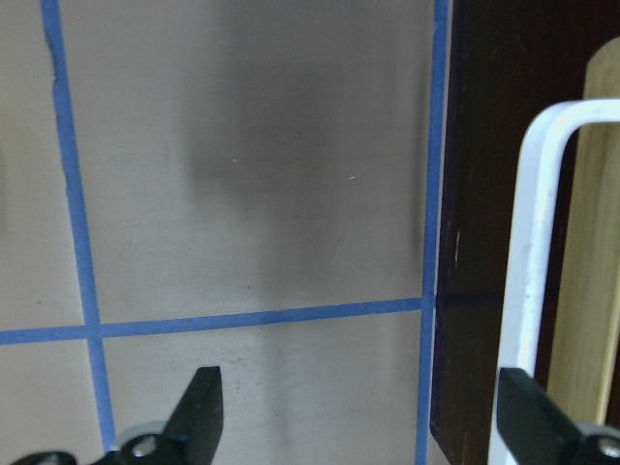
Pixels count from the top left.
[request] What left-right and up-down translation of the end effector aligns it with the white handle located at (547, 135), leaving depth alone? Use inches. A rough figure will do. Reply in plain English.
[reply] Aiming the tool tip at the white handle located at (547, 135) without moving forward requires 3 in right and 3 in up.
